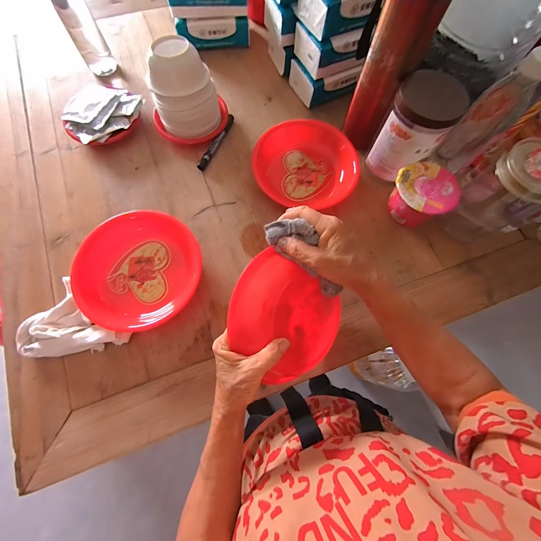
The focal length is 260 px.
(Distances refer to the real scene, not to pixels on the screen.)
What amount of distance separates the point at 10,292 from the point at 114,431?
0.284 metres

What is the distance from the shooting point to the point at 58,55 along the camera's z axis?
0.608 metres

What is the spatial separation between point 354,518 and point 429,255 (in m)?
0.400

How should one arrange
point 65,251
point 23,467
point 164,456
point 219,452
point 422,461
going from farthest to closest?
point 164,456, point 65,251, point 23,467, point 219,452, point 422,461

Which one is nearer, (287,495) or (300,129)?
(287,495)

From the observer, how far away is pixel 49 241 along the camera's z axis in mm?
456

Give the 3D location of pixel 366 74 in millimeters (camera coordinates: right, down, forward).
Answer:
(150, -307, 418)

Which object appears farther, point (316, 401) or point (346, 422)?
point (316, 401)

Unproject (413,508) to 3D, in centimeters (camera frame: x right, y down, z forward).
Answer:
(10.9, 18.2, 20.2)

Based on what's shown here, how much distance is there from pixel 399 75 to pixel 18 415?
0.750 metres

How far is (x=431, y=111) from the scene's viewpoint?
0.395 meters

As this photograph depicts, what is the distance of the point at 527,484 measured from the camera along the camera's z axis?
0.200m

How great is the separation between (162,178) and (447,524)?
575 millimetres

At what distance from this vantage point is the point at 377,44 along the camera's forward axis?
380 millimetres

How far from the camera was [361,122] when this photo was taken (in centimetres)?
48.2

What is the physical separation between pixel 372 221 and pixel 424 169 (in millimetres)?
112

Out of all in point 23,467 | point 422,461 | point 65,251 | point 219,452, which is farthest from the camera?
point 65,251

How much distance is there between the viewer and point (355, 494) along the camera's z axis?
0.233 meters

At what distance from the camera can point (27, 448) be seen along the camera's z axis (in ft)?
1.200

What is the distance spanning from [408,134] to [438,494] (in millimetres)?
436

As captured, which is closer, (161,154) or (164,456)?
(161,154)

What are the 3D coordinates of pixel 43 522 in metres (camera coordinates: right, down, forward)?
(-0.856, 0.949, 0.975)

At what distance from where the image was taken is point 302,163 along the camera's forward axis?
20.17 inches
